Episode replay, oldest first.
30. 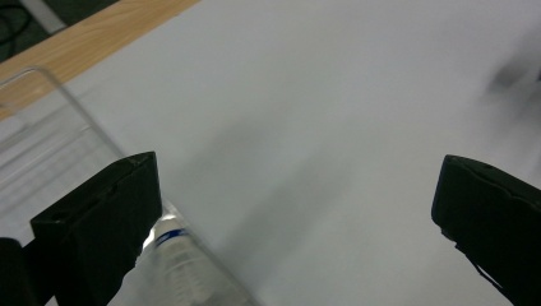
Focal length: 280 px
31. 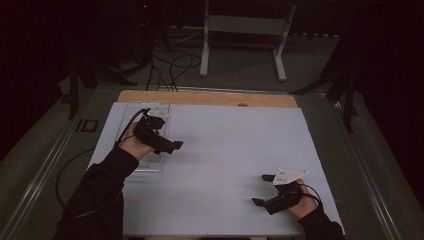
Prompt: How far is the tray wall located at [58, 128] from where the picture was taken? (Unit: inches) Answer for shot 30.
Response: 10.1 inches, roughly.

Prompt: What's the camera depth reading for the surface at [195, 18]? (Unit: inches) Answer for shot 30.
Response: I'd say 12.7 inches.

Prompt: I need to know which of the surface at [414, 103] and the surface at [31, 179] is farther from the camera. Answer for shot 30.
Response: The surface at [414, 103] is more distant.

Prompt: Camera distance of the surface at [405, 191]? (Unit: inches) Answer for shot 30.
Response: 9.8 inches.

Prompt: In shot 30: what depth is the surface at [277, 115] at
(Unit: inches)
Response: Estimated at 10.8 inches.

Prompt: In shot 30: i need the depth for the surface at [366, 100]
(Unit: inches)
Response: 11.3 inches from the camera.

